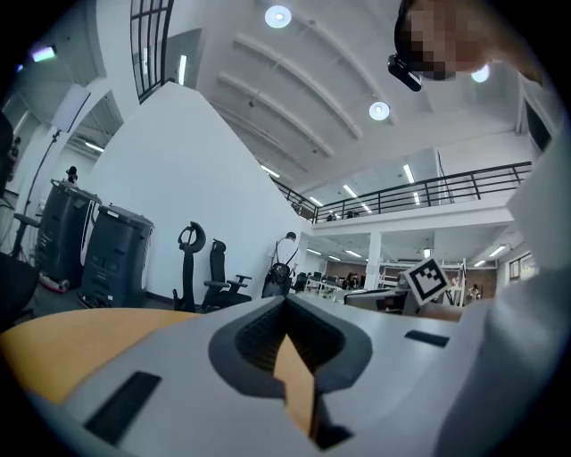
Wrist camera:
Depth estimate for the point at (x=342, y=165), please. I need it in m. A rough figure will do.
about 5.84 meters
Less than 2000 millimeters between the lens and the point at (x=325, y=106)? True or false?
false
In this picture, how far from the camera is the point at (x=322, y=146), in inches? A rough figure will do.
about 223 inches
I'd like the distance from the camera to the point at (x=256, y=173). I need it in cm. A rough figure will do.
about 253 centimeters
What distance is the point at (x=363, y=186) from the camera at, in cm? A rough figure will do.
about 670 centimeters
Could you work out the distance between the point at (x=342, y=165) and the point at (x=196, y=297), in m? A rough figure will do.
about 7.08 meters
